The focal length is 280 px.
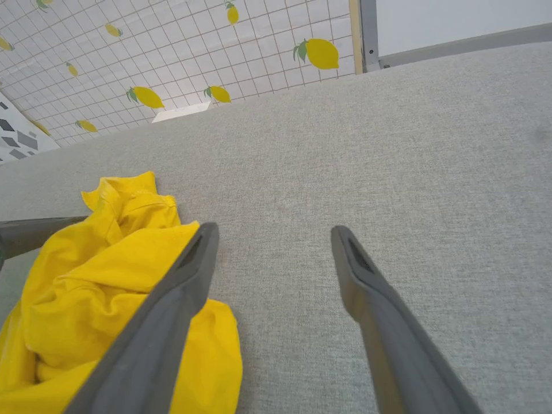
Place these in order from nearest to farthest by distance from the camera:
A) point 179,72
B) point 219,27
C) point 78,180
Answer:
1. point 78,180
2. point 219,27
3. point 179,72

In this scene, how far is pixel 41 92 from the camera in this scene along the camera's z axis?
973mm

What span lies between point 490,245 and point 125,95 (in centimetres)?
108.8

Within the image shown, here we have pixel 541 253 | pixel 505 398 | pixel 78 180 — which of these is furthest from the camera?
pixel 78 180

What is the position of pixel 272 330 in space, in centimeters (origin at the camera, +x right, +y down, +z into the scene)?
(-0.2, 7.6, 17.5)

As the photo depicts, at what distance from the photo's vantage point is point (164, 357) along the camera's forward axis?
0.06 metres

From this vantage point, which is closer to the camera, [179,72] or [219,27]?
[219,27]

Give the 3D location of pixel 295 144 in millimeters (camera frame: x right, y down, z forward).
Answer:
(20, -62, 282)

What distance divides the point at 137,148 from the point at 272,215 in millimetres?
246

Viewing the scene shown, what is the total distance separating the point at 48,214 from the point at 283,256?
30.4cm

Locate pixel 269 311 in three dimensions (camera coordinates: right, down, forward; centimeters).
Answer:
(-0.3, 6.7, 18.3)

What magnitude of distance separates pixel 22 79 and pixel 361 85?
1206 mm

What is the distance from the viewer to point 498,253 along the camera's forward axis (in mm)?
166

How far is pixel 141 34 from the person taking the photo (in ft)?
2.57

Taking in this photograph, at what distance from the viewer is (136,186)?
267mm

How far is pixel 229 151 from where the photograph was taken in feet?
1.00

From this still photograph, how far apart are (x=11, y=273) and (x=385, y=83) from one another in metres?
0.45

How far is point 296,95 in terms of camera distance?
0.36m

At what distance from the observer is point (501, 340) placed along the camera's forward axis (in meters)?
0.14

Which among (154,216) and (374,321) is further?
(154,216)

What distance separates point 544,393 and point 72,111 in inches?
52.67

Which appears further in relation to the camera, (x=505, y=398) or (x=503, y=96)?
(x=503, y=96)

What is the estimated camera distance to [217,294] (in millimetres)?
200
